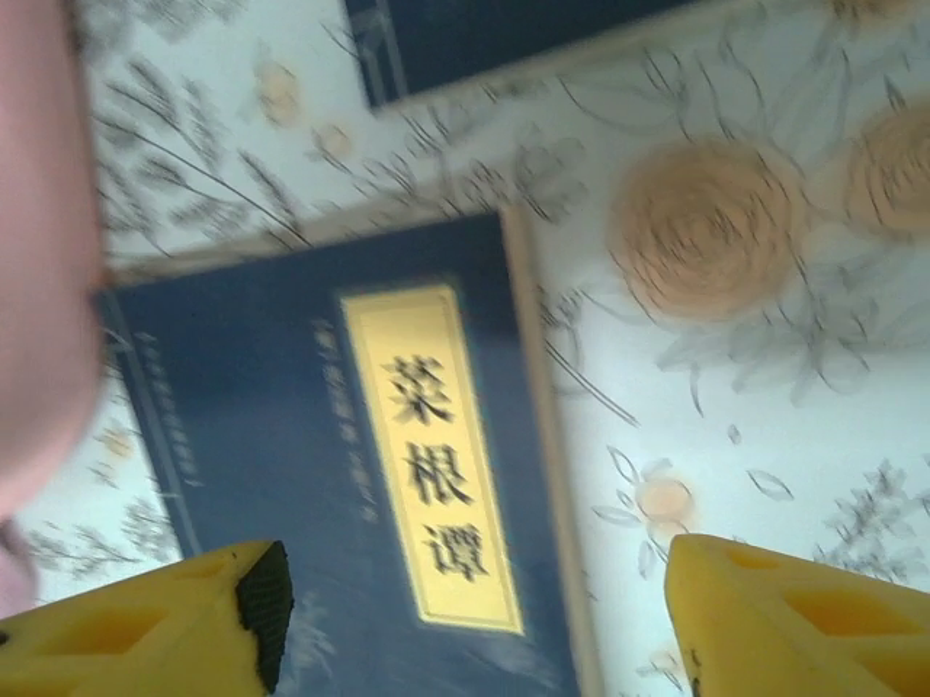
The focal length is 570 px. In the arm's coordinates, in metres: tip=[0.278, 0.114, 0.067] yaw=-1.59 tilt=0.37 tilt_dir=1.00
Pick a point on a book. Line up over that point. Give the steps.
Book: at (336, 481)
Spot straight below the gripper: (533, 451)
Gap right in the picture ≈ -0.055 m
Gap up in the picture ≈ -0.016 m
Picture right, in the arm's axes = (cos(yaw), sin(yaw)) = (cos(-1.59), sin(-1.59)) = (-0.019, -1.000)
Picture up, in the arm's axes = (-sin(yaw), cos(yaw)) = (1.000, -0.019)
Move = gap right × picture right + gap up × picture up = -0.055 × (-0.019, -1.000) + (-0.016) × (1.000, -0.019) = (-0.015, 0.055) m
Target = tip + move = (0.278, 0.114) + (-0.015, 0.055) = (0.263, 0.169) m
Length of the move = √((-0.015)² + 0.055²) = 0.057 m
Lined up to begin with (within 0.02 m)? 0.057 ≥ 0.02, so no
